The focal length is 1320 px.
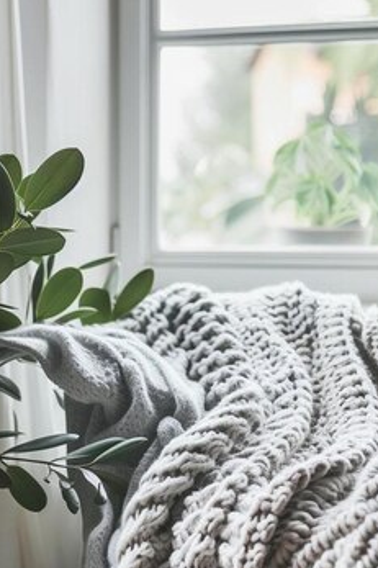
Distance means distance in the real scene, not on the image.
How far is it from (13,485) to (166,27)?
50.4 inches

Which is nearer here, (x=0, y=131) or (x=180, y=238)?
(x=0, y=131)

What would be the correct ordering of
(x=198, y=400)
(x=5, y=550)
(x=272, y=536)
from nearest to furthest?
(x=272, y=536) < (x=198, y=400) < (x=5, y=550)

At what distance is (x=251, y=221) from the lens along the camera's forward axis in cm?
289

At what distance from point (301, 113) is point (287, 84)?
71mm

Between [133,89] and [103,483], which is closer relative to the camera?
[103,483]

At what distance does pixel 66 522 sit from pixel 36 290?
0.56 metres

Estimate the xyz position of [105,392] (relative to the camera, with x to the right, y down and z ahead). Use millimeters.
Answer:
(-123, 159, 1932)

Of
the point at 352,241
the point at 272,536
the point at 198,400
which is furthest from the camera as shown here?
the point at 352,241

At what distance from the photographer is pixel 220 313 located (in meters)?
2.21

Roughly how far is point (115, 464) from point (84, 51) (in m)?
1.06

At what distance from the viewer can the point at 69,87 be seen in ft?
8.71

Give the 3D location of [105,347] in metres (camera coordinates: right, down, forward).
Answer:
(-0.13, 0.10, 1.97)

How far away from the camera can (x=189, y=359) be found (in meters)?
2.17

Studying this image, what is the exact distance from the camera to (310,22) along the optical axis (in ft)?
9.30

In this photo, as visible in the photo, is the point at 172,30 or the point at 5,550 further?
the point at 172,30

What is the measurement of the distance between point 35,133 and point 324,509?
117 centimetres

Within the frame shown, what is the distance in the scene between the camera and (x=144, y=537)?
1.76m

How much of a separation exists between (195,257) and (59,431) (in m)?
0.51

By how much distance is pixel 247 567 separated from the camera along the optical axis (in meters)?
1.63

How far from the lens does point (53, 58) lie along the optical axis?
8.50 feet

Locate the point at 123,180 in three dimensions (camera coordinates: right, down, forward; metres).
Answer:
(-0.14, -0.22, 2.88)

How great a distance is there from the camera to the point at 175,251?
288 centimetres
